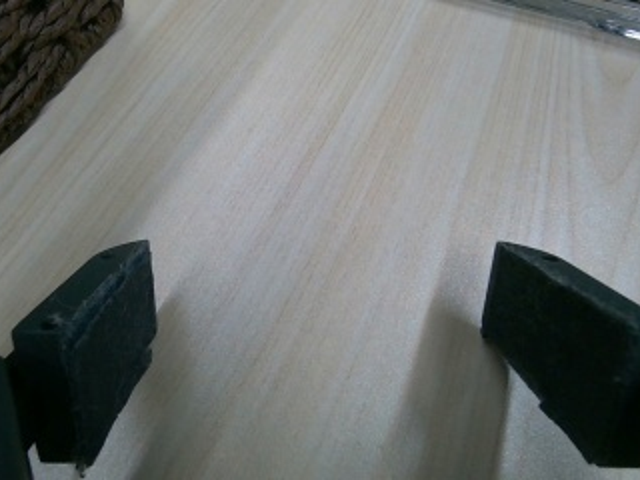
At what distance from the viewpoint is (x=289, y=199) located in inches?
4.78

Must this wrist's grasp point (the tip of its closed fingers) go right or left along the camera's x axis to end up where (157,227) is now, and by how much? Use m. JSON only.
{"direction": "left", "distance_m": 0.043}

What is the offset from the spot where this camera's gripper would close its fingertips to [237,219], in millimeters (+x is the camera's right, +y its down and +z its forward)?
(-22, -13, 3)

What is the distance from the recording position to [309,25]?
0.517 ft

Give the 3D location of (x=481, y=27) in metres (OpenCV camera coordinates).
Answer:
(0.058, -0.078, 0.163)

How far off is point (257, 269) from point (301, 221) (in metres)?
0.018

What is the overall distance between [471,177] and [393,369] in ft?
0.202

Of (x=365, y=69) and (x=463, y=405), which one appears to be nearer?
(x=463, y=405)

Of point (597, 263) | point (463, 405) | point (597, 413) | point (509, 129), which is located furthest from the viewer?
point (509, 129)

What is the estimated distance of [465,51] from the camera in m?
0.156

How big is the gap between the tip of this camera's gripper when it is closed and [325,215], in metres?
0.016

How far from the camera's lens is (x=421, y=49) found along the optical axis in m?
0.155

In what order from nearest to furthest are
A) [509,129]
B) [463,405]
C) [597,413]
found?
1. [597,413]
2. [463,405]
3. [509,129]

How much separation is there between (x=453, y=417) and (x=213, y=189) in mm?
83

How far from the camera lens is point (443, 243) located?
118 mm

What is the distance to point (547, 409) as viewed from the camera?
8.0 cm

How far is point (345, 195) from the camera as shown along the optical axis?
12.3 cm

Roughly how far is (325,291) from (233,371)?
29 millimetres

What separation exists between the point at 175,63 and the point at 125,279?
0.099 m

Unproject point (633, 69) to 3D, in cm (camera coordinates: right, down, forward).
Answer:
(10.6, -5.8, 15.7)

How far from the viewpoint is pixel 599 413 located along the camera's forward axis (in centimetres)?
6.9

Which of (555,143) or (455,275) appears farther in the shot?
(555,143)

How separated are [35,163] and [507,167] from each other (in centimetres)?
13.8

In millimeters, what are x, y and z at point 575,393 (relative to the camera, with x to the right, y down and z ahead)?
(41, 25, 74)

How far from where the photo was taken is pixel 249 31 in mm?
154

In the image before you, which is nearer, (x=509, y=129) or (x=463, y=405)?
(x=463, y=405)

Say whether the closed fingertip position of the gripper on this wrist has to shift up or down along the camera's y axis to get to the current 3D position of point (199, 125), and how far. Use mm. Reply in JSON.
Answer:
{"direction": "up", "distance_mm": 43}
